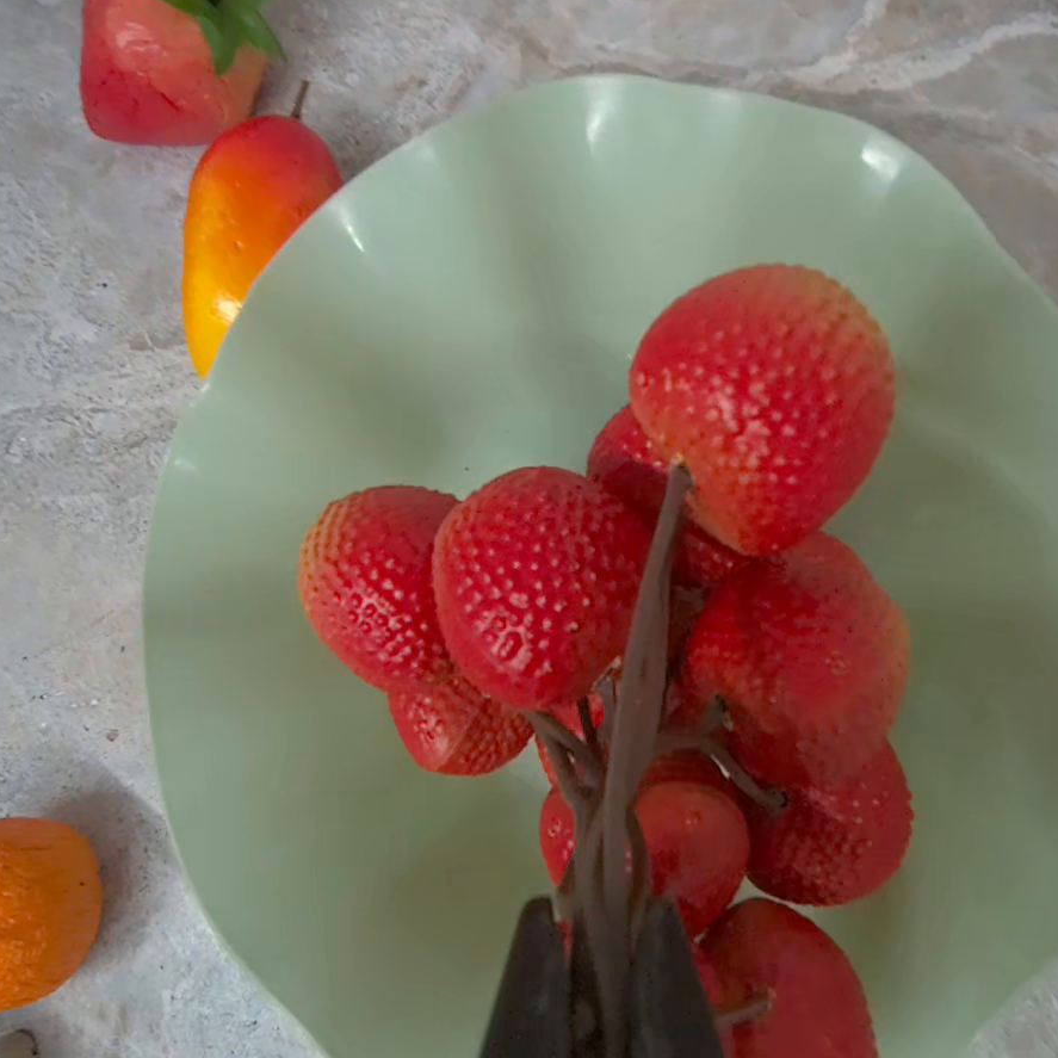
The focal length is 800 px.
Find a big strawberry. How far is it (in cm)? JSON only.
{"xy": [800, 633], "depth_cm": 13.0}
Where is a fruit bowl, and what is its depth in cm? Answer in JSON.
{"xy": [443, 321], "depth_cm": 23.8}
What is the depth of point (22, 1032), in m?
0.240
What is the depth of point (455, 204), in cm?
22.7
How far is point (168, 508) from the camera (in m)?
0.202
